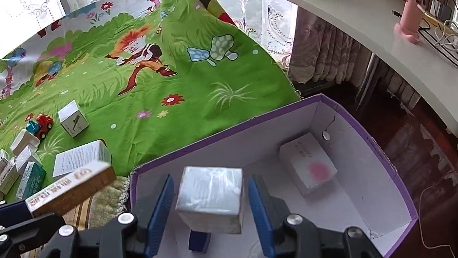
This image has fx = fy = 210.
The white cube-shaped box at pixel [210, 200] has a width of 32mm.
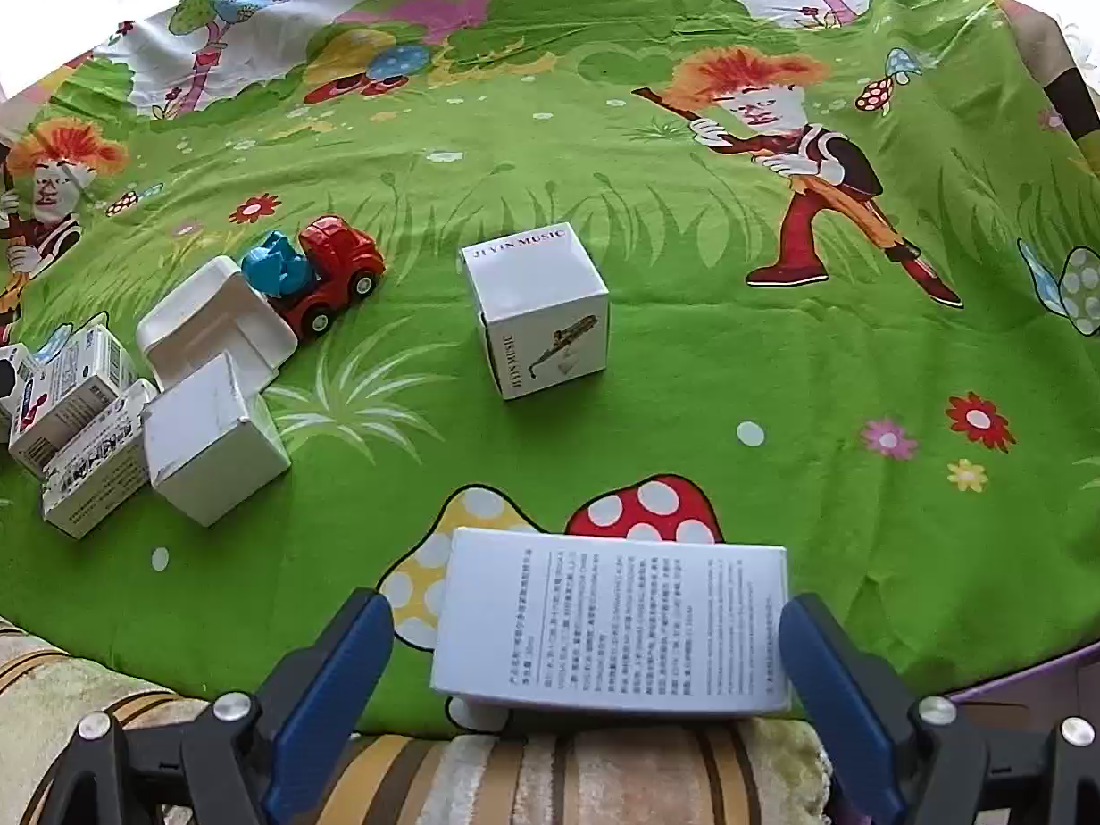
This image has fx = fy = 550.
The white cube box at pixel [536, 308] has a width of 41mm.
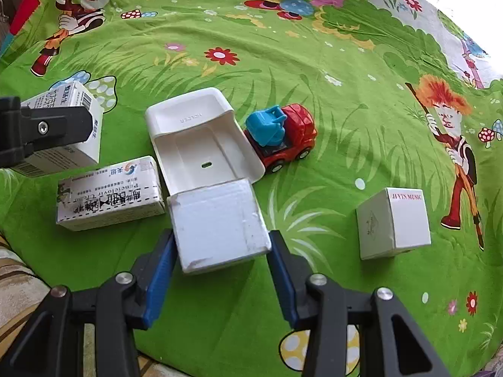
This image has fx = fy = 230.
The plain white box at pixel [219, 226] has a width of 44mm.
